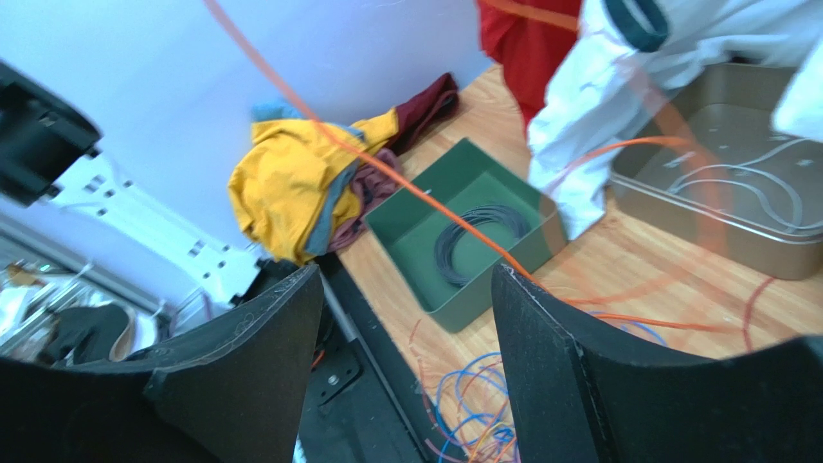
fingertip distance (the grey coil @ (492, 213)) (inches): 16
